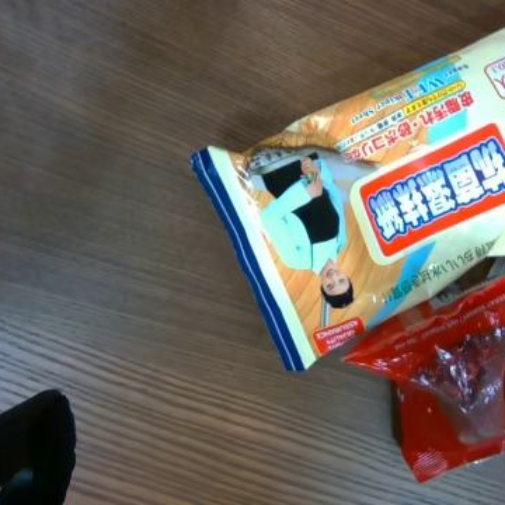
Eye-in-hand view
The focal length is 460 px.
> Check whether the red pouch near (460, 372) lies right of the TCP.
Yes.
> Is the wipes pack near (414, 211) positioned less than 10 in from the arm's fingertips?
Yes.
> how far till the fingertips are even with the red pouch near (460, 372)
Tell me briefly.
4.7 in in the pointing direction.
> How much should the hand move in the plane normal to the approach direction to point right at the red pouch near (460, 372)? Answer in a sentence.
Move 3.4 in right and 3.6 in down.
